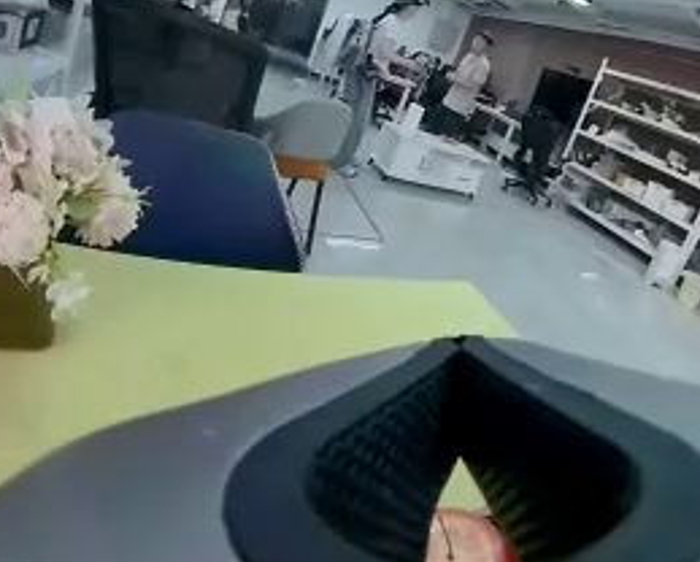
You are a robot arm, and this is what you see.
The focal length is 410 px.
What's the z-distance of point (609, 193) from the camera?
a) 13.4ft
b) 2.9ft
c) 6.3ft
a
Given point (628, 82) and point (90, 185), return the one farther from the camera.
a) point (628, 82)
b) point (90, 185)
a
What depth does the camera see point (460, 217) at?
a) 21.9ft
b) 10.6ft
b
